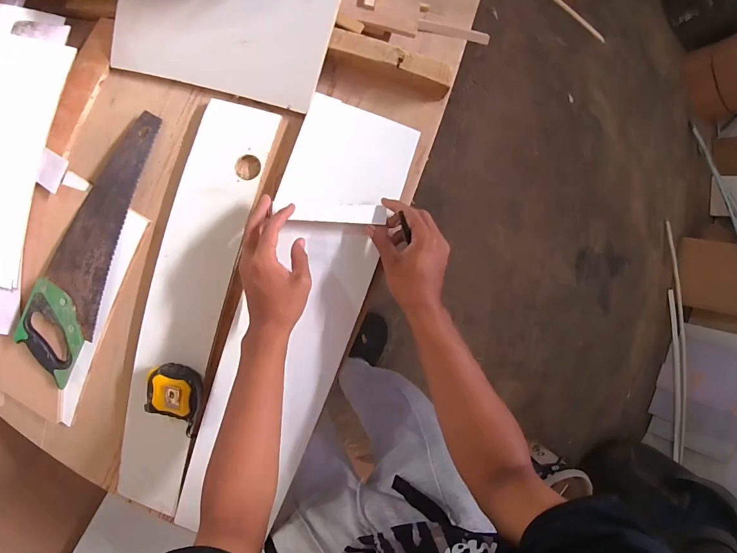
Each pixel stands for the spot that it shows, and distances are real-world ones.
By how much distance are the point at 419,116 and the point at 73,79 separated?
1.896ft

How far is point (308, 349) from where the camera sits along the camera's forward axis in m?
0.539

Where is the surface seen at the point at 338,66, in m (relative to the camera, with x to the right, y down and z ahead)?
(-0.038, -0.308, 0.520)

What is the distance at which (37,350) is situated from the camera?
43.3 centimetres

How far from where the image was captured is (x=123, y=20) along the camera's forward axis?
0.423m

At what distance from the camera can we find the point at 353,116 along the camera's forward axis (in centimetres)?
52.1

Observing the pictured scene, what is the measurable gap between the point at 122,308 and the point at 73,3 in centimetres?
54.0

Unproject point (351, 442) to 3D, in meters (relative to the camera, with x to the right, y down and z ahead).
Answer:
(-0.050, 0.610, 1.351)

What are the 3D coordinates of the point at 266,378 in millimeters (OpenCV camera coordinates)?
(-114, 118, 430)

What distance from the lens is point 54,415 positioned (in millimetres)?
491

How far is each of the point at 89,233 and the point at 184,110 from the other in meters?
0.237

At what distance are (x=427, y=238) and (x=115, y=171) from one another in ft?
1.490

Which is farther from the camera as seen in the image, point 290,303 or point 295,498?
point 295,498

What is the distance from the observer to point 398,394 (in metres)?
0.826

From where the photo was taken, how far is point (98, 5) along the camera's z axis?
412 mm

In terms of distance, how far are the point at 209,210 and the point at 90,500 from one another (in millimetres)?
911

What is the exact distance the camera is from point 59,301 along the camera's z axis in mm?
448

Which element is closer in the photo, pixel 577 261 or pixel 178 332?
pixel 178 332

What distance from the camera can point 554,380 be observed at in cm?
141.5

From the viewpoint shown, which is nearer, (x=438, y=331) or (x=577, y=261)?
(x=438, y=331)

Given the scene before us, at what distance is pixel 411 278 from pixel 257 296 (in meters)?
0.184
